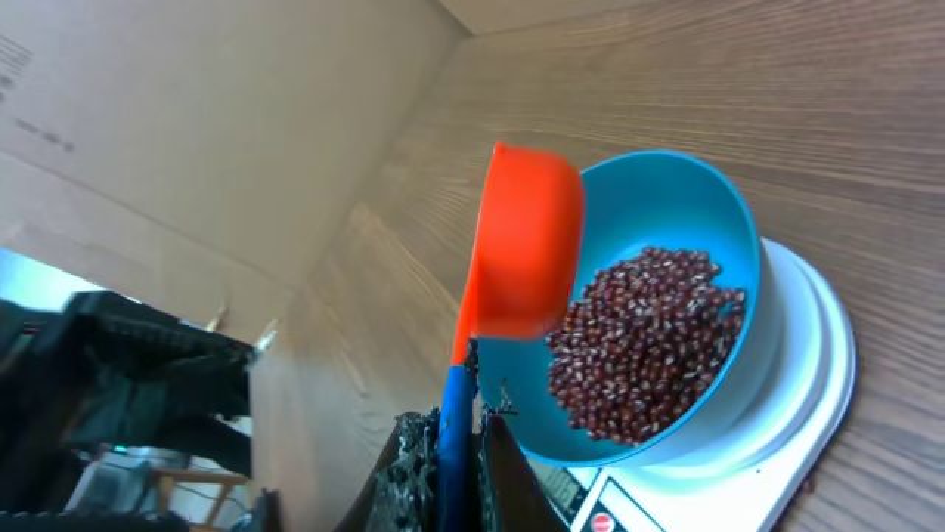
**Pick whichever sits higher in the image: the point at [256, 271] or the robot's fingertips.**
The point at [256, 271]

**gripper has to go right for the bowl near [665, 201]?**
Yep

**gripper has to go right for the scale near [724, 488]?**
Yep

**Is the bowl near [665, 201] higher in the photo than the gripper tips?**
Yep

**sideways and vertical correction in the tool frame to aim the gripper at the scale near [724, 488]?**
Right 12.2 centimetres and down 12.1 centimetres

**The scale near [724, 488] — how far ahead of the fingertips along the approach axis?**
9.2 centimetres

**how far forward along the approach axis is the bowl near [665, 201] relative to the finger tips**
19.5 centimetres

